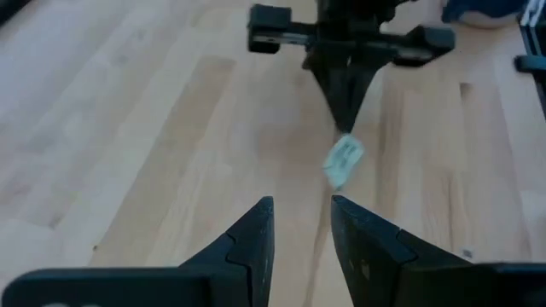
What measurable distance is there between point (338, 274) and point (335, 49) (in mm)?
188

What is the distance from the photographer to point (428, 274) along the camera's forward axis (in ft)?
0.163

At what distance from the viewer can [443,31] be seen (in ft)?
0.813

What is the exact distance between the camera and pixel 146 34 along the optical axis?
0.383 metres

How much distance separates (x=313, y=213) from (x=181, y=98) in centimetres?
20.2

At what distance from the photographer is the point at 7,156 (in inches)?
11.21

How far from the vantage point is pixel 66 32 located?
0.384 meters

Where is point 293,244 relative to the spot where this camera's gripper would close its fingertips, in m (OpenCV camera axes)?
(0.006, 0.057, 0.130)

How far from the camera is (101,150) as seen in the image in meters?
0.288

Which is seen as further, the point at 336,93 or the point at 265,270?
the point at 336,93

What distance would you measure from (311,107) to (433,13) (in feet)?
0.874

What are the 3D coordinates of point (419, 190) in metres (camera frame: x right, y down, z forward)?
(0.139, 0.033, 0.266)

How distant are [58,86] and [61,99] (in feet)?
0.078

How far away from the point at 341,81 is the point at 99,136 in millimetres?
259

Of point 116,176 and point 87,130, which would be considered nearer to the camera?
point 116,176

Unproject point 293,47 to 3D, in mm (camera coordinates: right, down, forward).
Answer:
(24, -146, 368)

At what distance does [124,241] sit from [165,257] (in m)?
0.041

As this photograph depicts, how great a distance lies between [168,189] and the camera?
0.265 metres

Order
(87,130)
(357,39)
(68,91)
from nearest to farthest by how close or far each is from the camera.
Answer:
(357,39), (87,130), (68,91)

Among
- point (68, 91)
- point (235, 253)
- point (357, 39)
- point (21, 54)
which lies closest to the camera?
point (235, 253)

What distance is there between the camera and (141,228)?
0.809 ft

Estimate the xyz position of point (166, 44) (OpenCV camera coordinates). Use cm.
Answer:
(-14.7, -15.2, 37.2)

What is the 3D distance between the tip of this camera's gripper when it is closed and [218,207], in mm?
161

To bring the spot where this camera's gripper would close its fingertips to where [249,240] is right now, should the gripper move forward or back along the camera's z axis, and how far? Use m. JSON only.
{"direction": "back", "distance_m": 0.040}

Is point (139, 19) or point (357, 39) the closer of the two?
point (357, 39)

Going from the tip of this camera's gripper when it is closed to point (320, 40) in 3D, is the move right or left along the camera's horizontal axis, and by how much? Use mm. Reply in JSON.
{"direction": "right", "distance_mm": 27}

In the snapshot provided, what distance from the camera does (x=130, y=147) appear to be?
0.952ft
